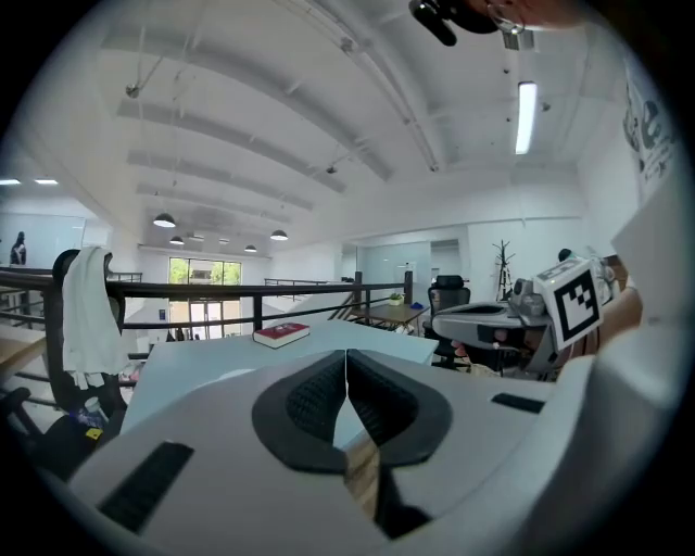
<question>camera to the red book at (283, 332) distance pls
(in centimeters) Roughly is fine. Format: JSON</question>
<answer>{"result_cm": 79}</answer>
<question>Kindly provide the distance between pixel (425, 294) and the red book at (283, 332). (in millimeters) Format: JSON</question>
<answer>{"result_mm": 4944}</answer>
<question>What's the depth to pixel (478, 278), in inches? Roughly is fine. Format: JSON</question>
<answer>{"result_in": 101}</answer>
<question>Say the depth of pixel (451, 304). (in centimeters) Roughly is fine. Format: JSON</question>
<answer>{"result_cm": 177}</answer>
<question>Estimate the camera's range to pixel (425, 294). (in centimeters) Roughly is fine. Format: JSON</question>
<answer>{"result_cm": 484}</answer>
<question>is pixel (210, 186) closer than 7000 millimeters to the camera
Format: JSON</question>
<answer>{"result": true}</answer>
